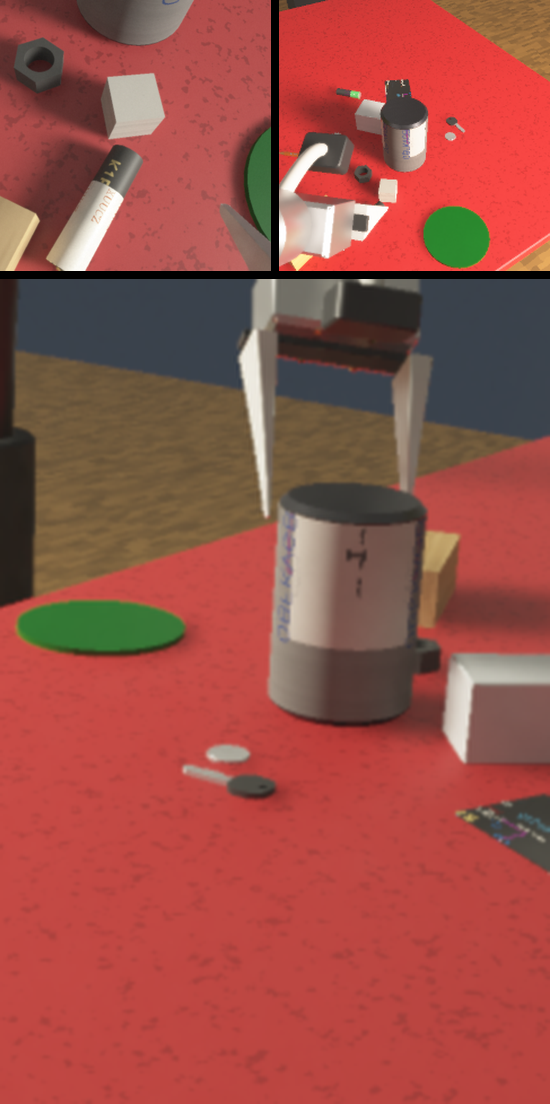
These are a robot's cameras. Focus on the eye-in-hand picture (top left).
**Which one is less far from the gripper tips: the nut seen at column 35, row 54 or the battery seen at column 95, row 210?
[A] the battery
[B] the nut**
[A] the battery

